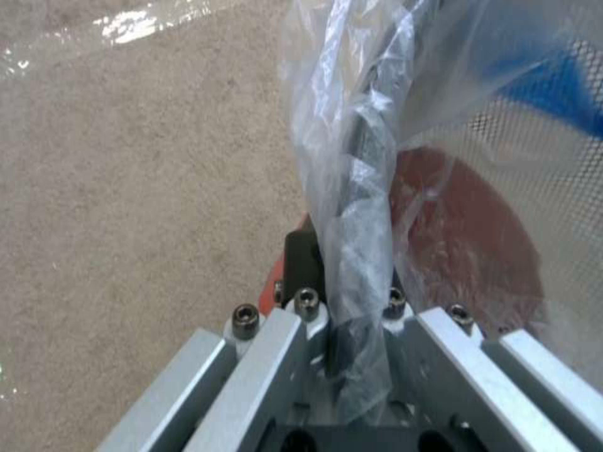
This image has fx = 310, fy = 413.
<question>I need to know which is nearer the camera, point 112,324 or point 261,204.</question>
<answer>point 112,324</answer>
<question>If you measured straight from point 95,116 to point 81,320 with a ruler, what would you get? I need it in cm. A rough figure will do.</question>
<answer>21 cm</answer>
<question>Guess how far point 195,102 is from the lens. I need it in cm. A rough figure will do.</question>
<answer>47 cm</answer>
